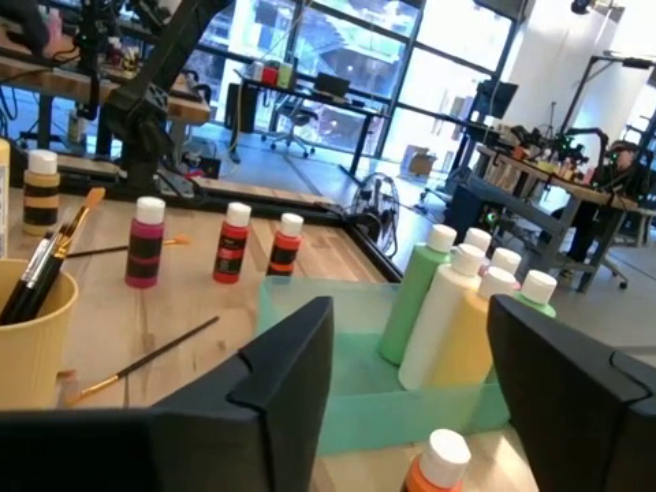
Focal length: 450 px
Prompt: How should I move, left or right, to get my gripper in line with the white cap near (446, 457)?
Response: Right

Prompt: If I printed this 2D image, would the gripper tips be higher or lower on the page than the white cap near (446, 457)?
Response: Higher

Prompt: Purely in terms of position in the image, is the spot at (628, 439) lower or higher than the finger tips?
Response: Lower

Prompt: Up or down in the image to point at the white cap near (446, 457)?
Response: Down

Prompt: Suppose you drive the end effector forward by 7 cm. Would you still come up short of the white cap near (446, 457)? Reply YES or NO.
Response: YES

